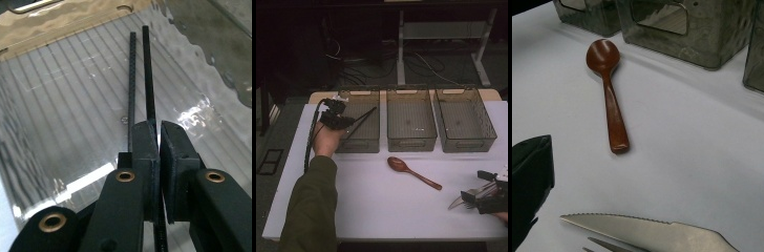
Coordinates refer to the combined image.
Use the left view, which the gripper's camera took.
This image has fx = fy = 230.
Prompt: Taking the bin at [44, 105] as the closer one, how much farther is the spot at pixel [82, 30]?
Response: 35 mm

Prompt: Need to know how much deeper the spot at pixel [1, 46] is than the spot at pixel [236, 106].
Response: 48 mm

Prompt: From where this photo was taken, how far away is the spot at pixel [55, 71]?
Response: 216 mm

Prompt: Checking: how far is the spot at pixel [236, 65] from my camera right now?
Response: 154 mm

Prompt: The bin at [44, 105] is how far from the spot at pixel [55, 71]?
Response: 36 mm

